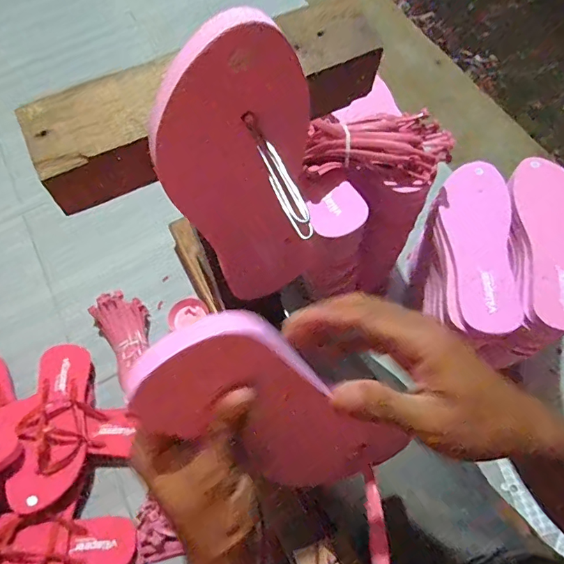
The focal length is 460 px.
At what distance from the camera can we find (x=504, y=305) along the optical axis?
0.548 meters

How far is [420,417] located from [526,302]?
1.324 ft

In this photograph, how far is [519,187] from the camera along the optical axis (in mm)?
607

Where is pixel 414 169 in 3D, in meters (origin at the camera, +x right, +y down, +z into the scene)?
(0.160, -0.135, 0.546)

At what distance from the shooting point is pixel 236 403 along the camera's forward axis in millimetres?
215

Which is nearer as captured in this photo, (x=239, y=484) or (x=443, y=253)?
(x=239, y=484)

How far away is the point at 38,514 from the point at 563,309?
2.407ft

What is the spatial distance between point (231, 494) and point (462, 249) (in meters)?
0.454

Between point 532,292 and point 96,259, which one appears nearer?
point 532,292

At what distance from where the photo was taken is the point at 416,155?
0.542 meters

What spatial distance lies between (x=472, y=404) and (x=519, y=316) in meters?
0.372

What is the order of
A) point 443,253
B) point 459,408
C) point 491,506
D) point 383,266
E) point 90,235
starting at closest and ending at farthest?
point 459,408, point 491,506, point 443,253, point 383,266, point 90,235

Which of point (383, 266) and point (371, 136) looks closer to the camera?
point (371, 136)

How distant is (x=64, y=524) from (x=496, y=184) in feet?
2.494

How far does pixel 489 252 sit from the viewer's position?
577mm

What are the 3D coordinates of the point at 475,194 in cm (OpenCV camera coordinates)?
(26.2, -11.8, 61.0)

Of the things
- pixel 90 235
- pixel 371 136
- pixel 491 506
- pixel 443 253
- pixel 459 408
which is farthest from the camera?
pixel 90 235

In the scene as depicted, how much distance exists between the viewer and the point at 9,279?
124.7cm

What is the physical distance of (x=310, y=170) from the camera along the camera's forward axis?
0.532 m

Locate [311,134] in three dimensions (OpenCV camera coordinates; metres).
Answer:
(0.034, -0.169, 0.519)

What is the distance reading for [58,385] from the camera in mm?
711

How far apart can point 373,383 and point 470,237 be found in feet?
1.404

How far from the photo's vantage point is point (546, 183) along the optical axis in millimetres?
598
